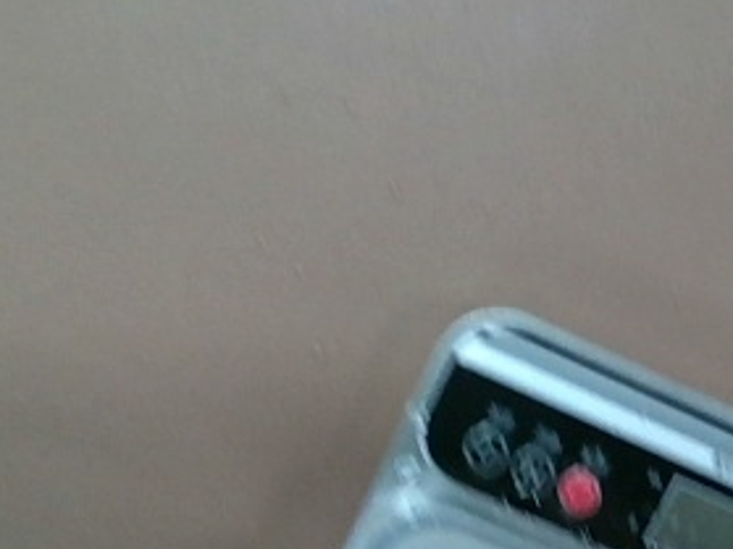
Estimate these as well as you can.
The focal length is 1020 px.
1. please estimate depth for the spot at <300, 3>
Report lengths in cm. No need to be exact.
About 29 centimetres.
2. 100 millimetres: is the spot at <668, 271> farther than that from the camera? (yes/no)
Yes.
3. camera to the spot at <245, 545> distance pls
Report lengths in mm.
About 311 millimetres.
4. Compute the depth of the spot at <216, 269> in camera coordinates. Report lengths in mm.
About 301 millimetres.
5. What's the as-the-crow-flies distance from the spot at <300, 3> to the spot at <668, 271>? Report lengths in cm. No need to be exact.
About 13 centimetres.
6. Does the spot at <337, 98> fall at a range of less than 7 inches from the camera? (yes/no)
No.
